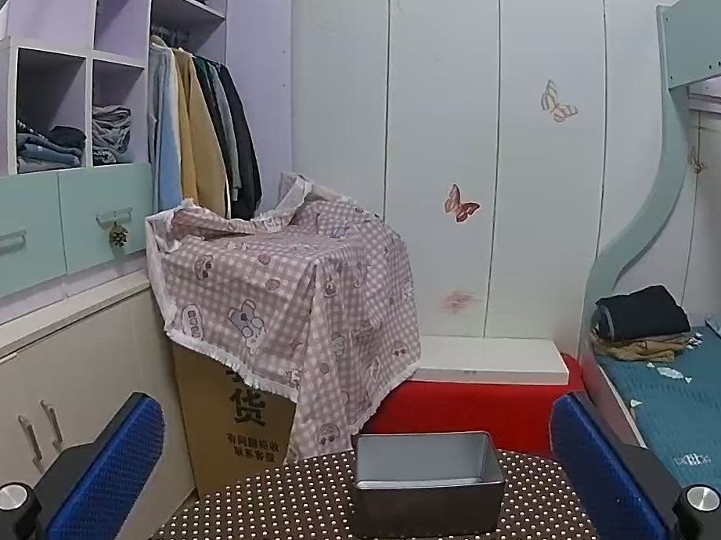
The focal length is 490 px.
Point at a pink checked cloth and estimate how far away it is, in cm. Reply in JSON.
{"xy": [300, 297], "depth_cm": 105.5}
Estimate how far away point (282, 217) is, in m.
1.641
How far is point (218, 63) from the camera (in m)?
1.580
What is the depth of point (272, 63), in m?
1.654
